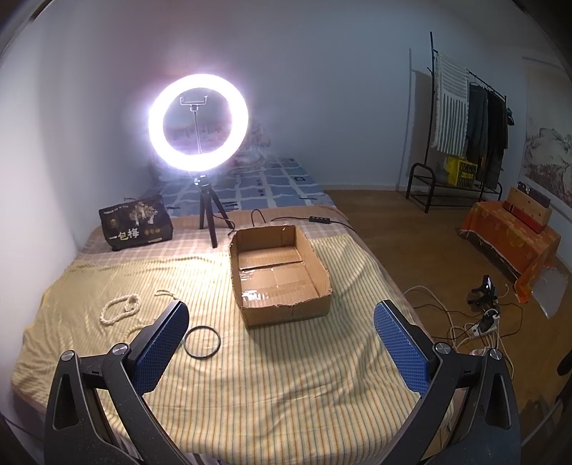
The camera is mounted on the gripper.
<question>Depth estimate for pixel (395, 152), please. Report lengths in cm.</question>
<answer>183.1 centimetres.</answer>
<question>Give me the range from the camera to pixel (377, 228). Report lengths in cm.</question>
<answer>The camera is 136.3 centimetres from pixel (377, 228).</answer>
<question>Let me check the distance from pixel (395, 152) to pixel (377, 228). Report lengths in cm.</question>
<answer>Around 102.9 centimetres.</answer>
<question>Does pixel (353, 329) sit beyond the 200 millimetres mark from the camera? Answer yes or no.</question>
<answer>Yes</answer>
